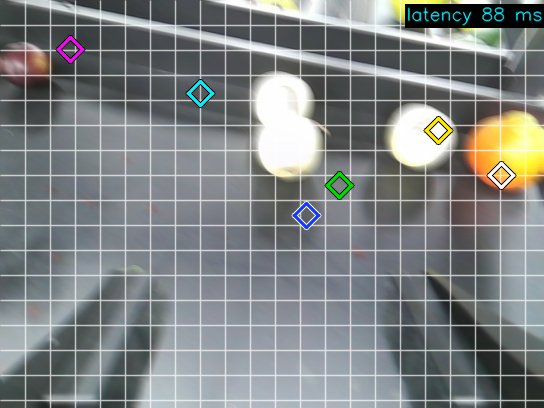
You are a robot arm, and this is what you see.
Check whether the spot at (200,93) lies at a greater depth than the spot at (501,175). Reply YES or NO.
YES.
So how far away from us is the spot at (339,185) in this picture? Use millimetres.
547 millimeters.
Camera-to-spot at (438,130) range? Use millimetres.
528 millimeters.
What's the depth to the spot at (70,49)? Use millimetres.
693 millimeters.
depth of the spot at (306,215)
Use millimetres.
510 millimeters.
